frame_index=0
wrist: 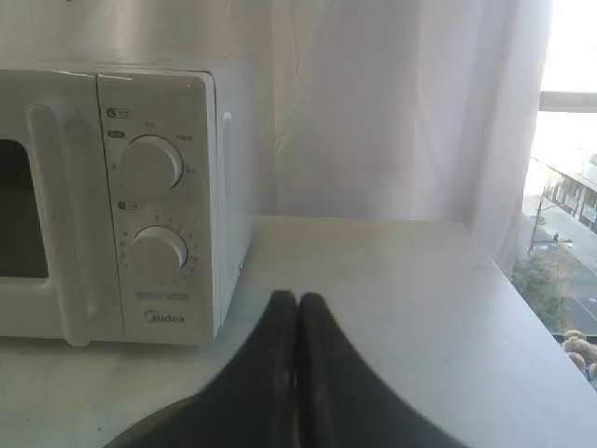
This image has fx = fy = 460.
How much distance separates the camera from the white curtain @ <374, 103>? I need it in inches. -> 31.3 inches.
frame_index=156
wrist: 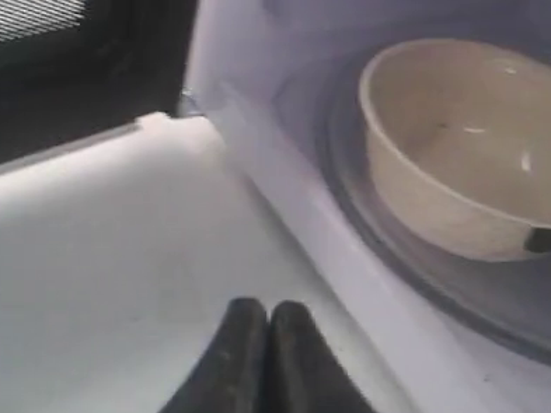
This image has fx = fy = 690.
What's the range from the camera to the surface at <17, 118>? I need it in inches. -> 13.9 inches.
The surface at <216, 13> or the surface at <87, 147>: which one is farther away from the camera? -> The surface at <87, 147>.
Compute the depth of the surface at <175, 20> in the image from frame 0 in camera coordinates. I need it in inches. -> 29.7 inches.
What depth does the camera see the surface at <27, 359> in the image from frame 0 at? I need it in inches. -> 17.6 inches.
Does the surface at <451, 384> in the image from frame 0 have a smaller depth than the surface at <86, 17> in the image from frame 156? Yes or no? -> No.
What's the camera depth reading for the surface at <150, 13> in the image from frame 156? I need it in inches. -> 13.6 inches.
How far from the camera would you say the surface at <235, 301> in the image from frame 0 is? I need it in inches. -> 21.8 inches.
